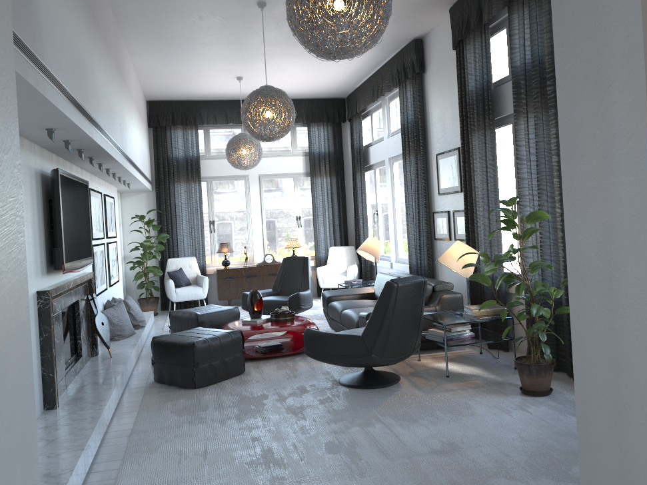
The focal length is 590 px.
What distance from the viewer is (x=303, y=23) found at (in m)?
2.67

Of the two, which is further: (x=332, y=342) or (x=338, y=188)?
(x=338, y=188)

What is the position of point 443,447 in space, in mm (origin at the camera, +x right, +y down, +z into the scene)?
(642, 1094, 3196)

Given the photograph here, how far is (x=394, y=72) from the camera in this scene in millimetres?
7399

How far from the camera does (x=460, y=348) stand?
18.0 ft

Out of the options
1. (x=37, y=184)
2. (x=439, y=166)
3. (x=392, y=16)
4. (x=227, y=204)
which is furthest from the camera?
(x=227, y=204)

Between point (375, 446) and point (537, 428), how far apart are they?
3.07 feet

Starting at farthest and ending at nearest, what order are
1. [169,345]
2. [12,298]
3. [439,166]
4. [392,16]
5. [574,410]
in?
[439,166]
[392,16]
[169,345]
[574,410]
[12,298]

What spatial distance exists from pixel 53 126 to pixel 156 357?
7.30 ft

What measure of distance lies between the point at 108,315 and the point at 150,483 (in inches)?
136

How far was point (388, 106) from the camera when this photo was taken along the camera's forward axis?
826 cm

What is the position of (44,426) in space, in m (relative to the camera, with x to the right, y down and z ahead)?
(-1.63, 1.08, 3.50)

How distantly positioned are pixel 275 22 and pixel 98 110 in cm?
245

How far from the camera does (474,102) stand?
5.43m

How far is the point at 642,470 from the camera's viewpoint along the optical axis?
130 centimetres

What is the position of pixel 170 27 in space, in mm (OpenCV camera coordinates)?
(-1547, -2178, 5917)

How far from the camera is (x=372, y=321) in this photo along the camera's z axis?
416 cm

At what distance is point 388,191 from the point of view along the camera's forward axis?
8.38 meters

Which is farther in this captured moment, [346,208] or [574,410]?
[346,208]

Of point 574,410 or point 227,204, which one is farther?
point 227,204

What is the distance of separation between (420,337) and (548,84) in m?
2.10

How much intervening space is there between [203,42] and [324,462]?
4.95 metres

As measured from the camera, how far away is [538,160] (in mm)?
4487
